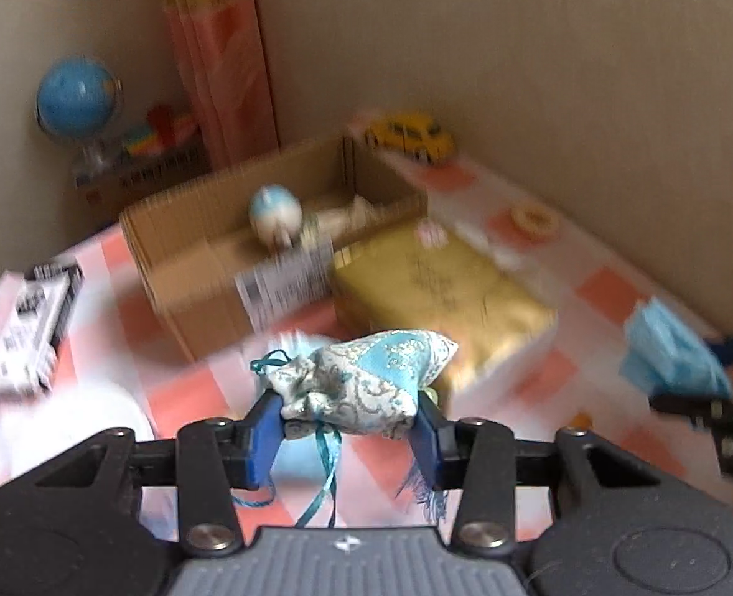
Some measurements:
Prompt: what is distance of the spot at pixel (318, 425) to the camera
Answer in a sentence.
Response: The range from the camera to the spot at pixel (318, 425) is 140 mm.

Prompt: distance camera the spot at pixel (303, 195)
Answer in a sentence.
Response: Looking through the camera, the spot at pixel (303, 195) is about 451 mm away.

Prompt: depth from camera for the spot at pixel (242, 21)
Answer in a sentence.
Response: The depth of the spot at pixel (242, 21) is 759 mm.

Prompt: Which sits closer to the camera, the spot at pixel (672, 287) or the spot at pixel (369, 443), in this frame? Answer in a sentence.
Response: Of the spot at pixel (369, 443) and the spot at pixel (672, 287), the one nearer the lens is the spot at pixel (369, 443).

Prompt: Going by depth from the camera, is the spot at pixel (644, 443) the nearer one relative to the spot at pixel (102, 350)? Return a boolean.
Response: true

